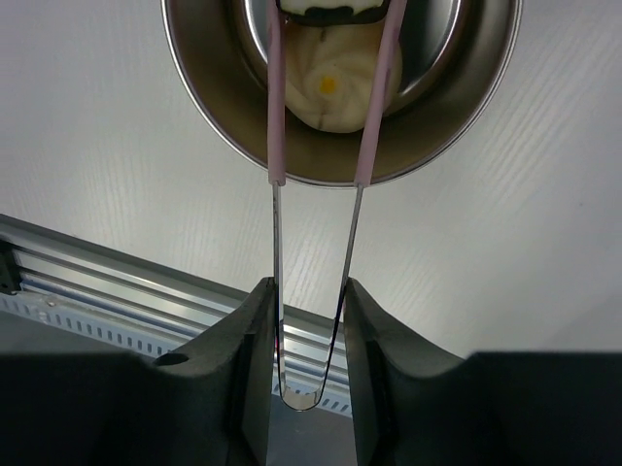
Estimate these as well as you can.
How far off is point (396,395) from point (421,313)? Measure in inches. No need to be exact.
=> 10
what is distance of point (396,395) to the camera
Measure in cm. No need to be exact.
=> 5
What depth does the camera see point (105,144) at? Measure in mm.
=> 246
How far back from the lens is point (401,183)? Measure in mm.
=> 230
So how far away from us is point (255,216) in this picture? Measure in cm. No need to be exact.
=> 27
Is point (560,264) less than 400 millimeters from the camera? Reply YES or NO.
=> YES
